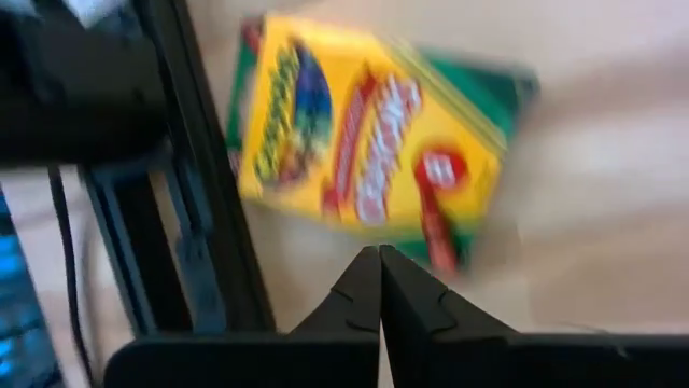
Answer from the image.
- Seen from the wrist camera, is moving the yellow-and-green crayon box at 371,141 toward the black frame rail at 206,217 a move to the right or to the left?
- Left.
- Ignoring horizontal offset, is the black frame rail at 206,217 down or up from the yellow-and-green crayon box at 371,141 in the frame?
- Down.
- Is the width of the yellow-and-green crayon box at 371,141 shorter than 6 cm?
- No.
